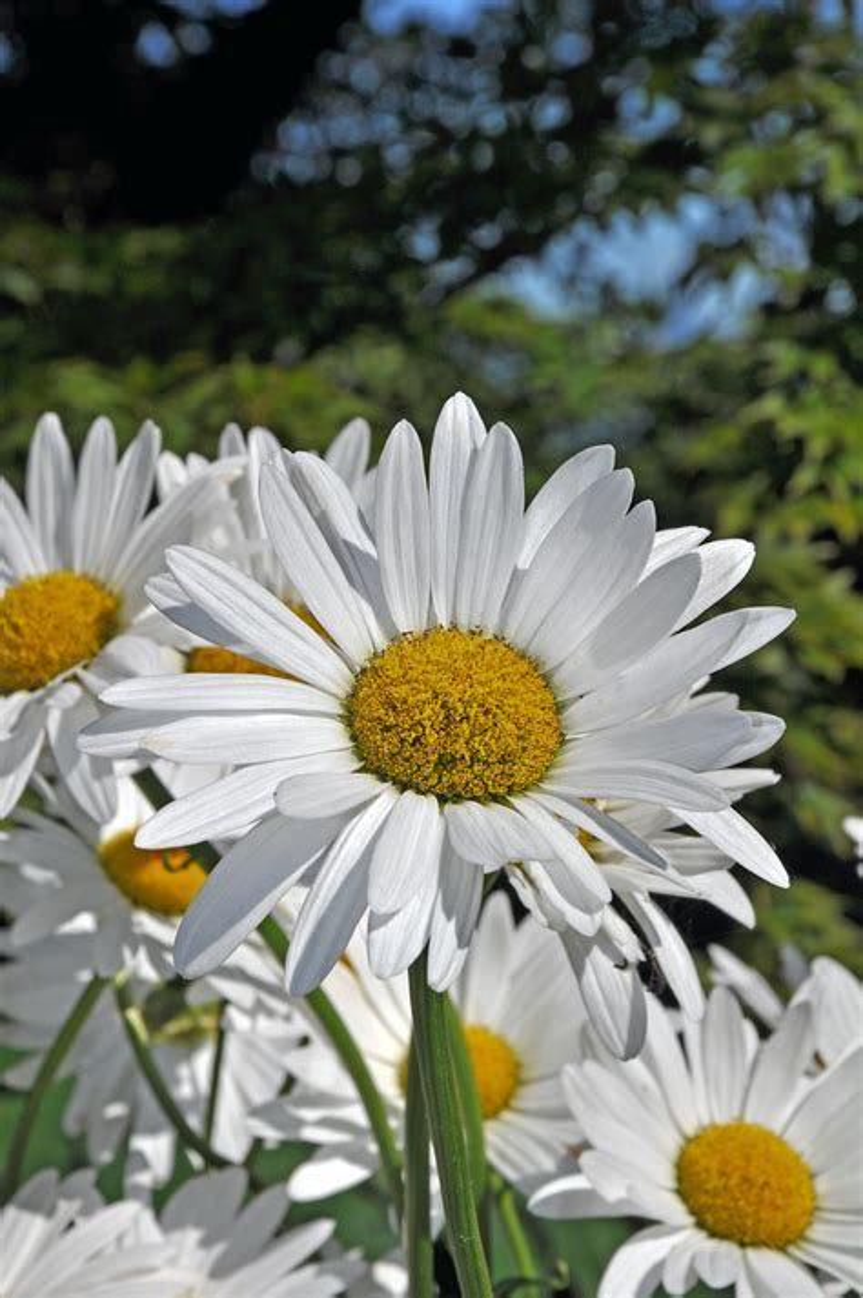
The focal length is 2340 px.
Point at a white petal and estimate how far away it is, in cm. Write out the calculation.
Position in the image: (219, 694)
Endpoints: (104, 692), (337, 703)
Size in pixels = √((337 − 104)² + (703 − 692)²) = 233 px
Actual size ≈ 2.9 cm
Depth = focal length × actual size / size in pixels = 2340 × 2.9 / 233 = 29.1 cm
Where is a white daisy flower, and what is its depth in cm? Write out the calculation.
Position in the image: (443, 698)
Endpoints: (142, 834), (749, 561)
Size in pixels = √((749 − 142)² + (834 − 561)²) = 666 px
Actual size ≈ 8.3 cm
Depth = focal length × actual size / size in pixels = 2340 × 8.3 / 666 = 29.2 cm
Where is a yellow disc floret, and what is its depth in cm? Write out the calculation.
Position in the image: (454, 716)
Endpoints: (350, 696), (561, 736)
Size in pixels = √((561 − 350)² + (736 − 696)²) = 215 px
Actual size ≈ 2.7 cm
Depth = focal length × actual size / size in pixels = 2340 × 2.7 / 215 = 29.4 cm
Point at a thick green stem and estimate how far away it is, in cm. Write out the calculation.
Position in the image: (446, 1133)
Endpoints: (421, 958), (476, 1297)
Size in pixels = √((476 − 421)² + (1297 − 958)²) = 343 px
Actual size ≈ 4.1 cm
Depth = focal length × actual size / size in pixels = 2340 × 4.1 / 343 = 28.0 cm
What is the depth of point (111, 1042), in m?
0.429
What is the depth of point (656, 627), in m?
0.291
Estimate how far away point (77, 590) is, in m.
0.362
